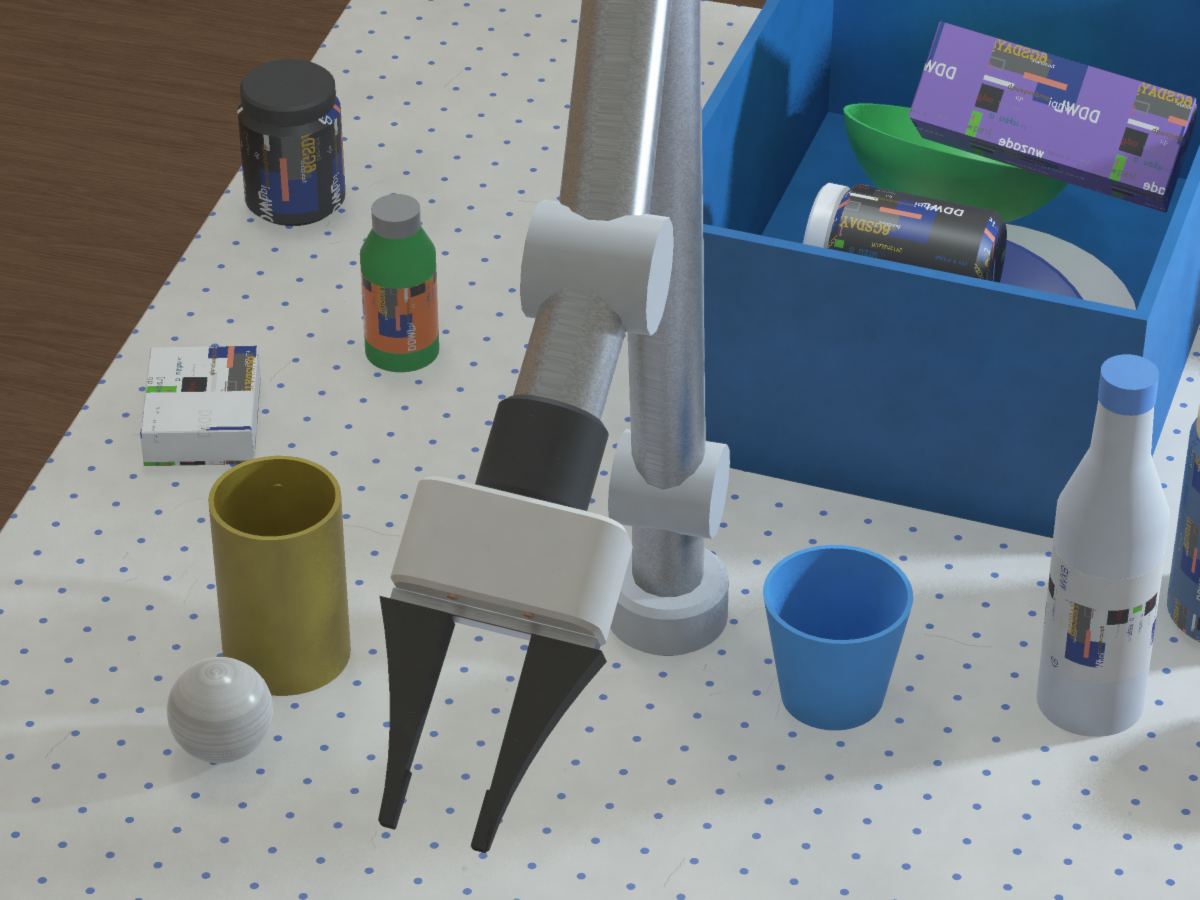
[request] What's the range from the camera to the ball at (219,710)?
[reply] 1.84 metres
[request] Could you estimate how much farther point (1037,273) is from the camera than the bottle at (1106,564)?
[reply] 0.33 metres
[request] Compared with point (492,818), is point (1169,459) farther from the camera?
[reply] Yep
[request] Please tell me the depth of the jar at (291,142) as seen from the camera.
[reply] 2.22 metres
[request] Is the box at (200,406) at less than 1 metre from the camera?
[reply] Nope
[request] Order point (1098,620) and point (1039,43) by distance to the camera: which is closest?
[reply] Point (1098,620)
